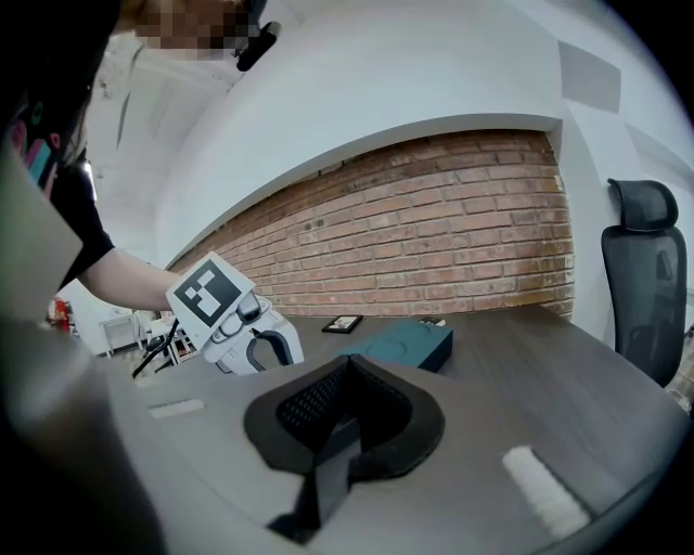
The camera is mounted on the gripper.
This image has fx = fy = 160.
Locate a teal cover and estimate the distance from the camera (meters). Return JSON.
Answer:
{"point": [407, 344], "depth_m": 0.307}
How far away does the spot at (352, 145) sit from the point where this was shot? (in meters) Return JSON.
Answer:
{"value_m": 0.496}
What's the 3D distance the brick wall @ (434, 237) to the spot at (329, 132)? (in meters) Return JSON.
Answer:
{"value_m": 0.552}
